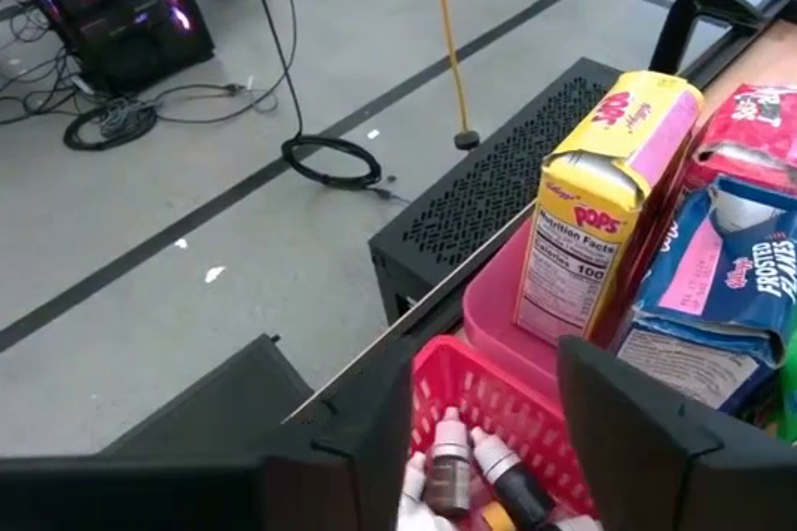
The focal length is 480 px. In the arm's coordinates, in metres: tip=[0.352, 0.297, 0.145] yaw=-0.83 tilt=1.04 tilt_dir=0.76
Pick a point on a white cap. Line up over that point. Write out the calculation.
White cap: pixel (452, 429)
Spot straight below the gripper: (470, 499)
Error right in the picture ~ -0.008 m
Error up in the picture ~ 0.030 m
Picture right, in the arm's axes = (cos(yaw), sin(yaw)) = (cos(-0.83), sin(-0.83)) = (0.675, -0.738)
Picture up, in the arm's axes = (-sin(yaw), cos(yaw)) = (0.738, 0.675)
Move = error right * picture right + error up * picture up = -0.008 * (0.675, -0.738) + 0.030 * (0.738, 0.675) = (0.017, 0.026) m
New position = tip + move = (0.352, 0.297) + (0.017, 0.026) = (0.369, 0.323) m
Length of the move = sqrt(0.017**2 + 0.026**2) = 0.031 m
Lined up before moving (within 0.02 m)? 0.031 >= 0.02, so no
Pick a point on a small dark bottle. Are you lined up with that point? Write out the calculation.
Small dark bottle: pixel (525, 500)
Spot straight below the gripper: (470, 499)
Error right in the picture ~ 0.023 m
Error up in the picture ~ -0.002 m
Picture right, in the arm's axes = (cos(yaw), sin(yaw)) = (cos(-0.83), sin(-0.83)) = (0.675, -0.738)
Picture up, in the arm's axes = (-sin(yaw), cos(yaw)) = (0.738, 0.675)
Move = error right * picture right + error up * picture up = 0.023 * (0.675, -0.738) + (-0.002) * (0.738, 0.675) = (0.014, -0.018) m
New position = tip + move = (0.352, 0.297) + (0.014, -0.018) = (0.366, 0.279) m
Length of the move = sqrt(0.014**2 + (-0.018)**2) = 0.023 m
Lined up (within 0.02 m)? 0.023 >= 0.02, so no
